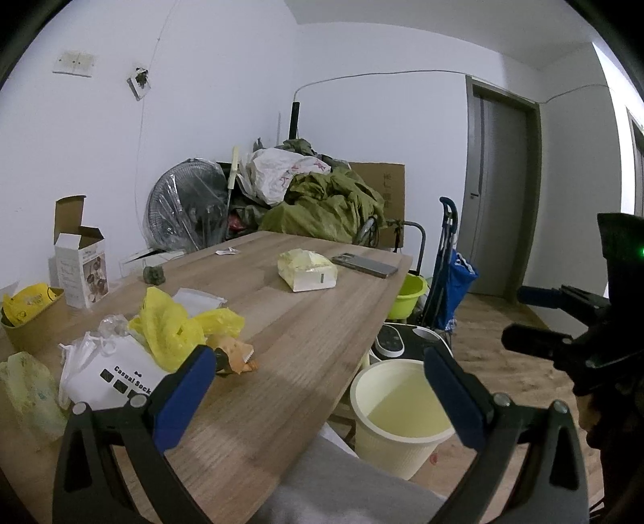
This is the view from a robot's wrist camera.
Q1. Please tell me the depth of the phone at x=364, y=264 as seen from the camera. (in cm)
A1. Around 62.6 centimeters.

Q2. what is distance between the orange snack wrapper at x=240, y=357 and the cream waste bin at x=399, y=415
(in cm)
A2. About 43.4 centimeters.

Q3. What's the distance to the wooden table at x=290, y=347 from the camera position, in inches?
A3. Around 12.9 inches.

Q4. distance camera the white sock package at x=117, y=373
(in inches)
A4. Depth: 6.7 inches.

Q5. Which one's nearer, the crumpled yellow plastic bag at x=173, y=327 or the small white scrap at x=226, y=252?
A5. It's the crumpled yellow plastic bag.

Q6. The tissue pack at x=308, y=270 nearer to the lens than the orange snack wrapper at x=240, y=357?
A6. nope

